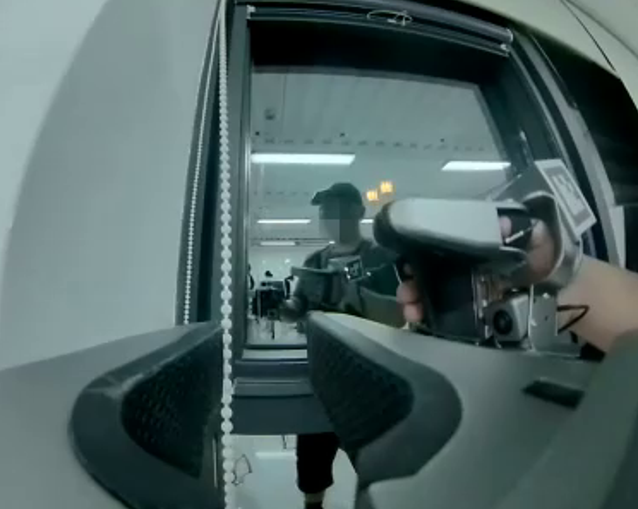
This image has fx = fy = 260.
**Question:** Quick one: depth of the point at (451,50)?
[1] 80.1 cm [2] 37.8 cm [3] 55.0 cm
**Answer:** [3]

**Question:** If I'm looking through this camera, how far away is the point at (199,180)?
[1] 63.3 cm [2] 15.5 cm [3] 31.3 cm
**Answer:** [3]

**Question:** Which is the more distant of the point at (314,348) and the point at (234,5)?
[1] the point at (314,348) [2] the point at (234,5)
**Answer:** [2]

**Question:** is the point at (409,228) behind the point at (211,151) depth-wise
[1] Yes [2] No
**Answer:** [2]

**Question:** Please tell me the depth of the point at (266,71) as seen from the camera.
[1] 55.5 cm [2] 112.4 cm
**Answer:** [1]

**Question:** The point at (211,151) to the point at (266,71), how far?
[1] 82.7 cm [2] 39.2 cm
**Answer:** [2]

